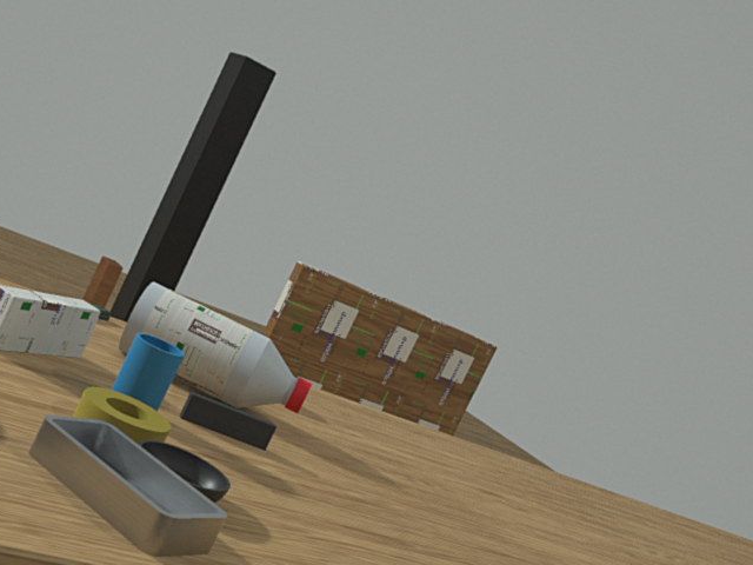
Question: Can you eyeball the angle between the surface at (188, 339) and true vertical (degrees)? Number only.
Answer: 13

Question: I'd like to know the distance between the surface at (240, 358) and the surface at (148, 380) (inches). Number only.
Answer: 6.2

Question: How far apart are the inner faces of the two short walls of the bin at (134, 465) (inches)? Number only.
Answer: 4.0

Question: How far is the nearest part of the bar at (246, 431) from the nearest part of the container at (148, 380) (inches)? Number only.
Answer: 1.3

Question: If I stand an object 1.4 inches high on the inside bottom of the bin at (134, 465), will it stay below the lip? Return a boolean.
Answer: False

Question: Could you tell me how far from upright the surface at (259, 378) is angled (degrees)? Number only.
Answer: 6

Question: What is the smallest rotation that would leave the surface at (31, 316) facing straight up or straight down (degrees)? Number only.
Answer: 90

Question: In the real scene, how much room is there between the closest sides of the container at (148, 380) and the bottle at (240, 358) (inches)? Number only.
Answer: 4.3

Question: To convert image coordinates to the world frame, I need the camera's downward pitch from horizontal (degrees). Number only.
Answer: 3

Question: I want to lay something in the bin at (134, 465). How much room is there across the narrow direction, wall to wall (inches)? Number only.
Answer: 1.9

